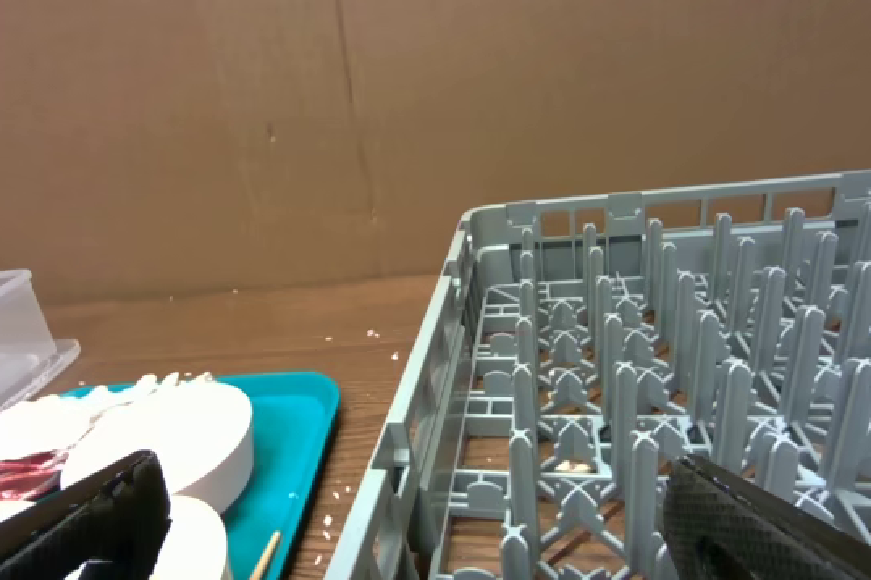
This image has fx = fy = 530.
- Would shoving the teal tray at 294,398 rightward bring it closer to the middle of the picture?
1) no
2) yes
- 2) yes
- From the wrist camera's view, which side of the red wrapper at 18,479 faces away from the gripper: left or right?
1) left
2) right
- 1) left
